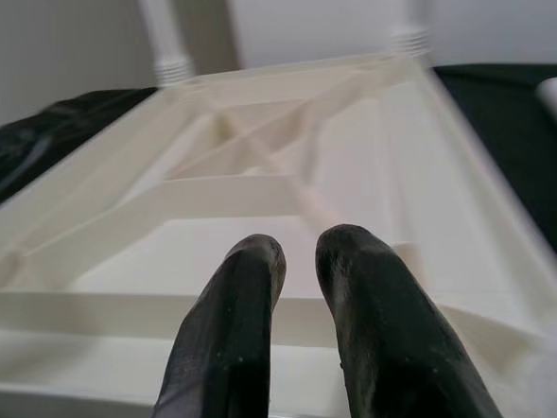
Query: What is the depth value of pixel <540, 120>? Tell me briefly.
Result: The range from the camera to pixel <540, 120> is 0.342 m.
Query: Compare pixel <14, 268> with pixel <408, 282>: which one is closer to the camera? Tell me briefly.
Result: Weighing pixel <14, 268> against pixel <408, 282> for camera distance, the nearer is pixel <408, 282>.
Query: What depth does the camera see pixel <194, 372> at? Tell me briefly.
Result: From the lens, pixel <194, 372> is about 0.058 m away.
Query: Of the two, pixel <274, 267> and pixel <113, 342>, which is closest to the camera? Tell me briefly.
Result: Comparing how far pixel <274, 267> and pixel <113, 342> are from the camera, the nearer is pixel <274, 267>.
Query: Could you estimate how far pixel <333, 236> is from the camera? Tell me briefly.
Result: Seen from the camera, pixel <333, 236> lies at a depth of 0.092 m.
